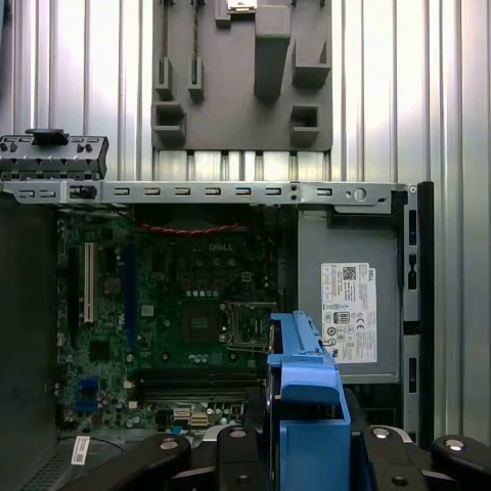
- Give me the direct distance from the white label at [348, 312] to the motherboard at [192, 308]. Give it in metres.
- roughly 0.198 metres
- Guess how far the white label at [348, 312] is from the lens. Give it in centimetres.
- roughly 31.2 centimetres
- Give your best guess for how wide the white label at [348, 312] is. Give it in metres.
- roughly 0.043 metres
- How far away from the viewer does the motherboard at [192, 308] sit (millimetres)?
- roughly 444 millimetres
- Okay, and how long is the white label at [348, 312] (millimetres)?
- roughly 77 millimetres
